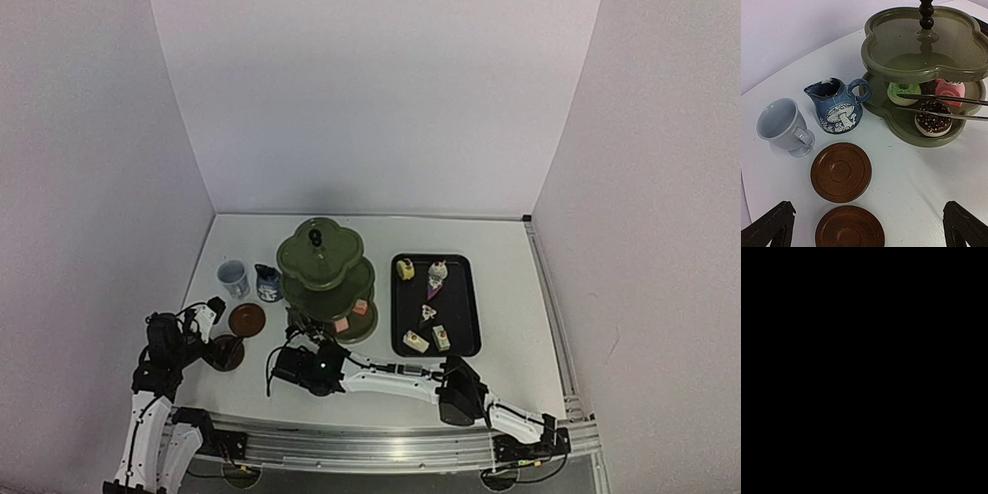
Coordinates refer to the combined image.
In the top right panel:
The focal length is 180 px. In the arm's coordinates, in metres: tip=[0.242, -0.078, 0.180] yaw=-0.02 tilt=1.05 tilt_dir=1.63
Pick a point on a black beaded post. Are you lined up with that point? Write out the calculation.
Black beaded post: pixel (927, 11)
Where the gripper would land if lowered vertically: (888, 223)
Gap right in the picture: about 0.090 m
Gap up in the picture: about 0.257 m
Picture right, in the arm's axes = (cos(yaw), sin(yaw)) = (cos(-0.02), sin(-0.02)) = (1.000, -0.020)
Picture up, in the arm's axes = (-sin(yaw), cos(yaw)) = (0.020, 1.000)
Move = gap right * picture right + gap up * picture up = 0.090 * (1.000, -0.020) + 0.257 * (0.020, 1.000) = (0.095, 0.255) m
Target = tip + move = (0.242, -0.078) + (0.095, 0.255) = (0.337, 0.177) m
Distance to move = sqrt(0.095^2 + 0.255^2) = 0.272 m
Lined up (within 0.02 m)? 0.272 >= 0.02, so no
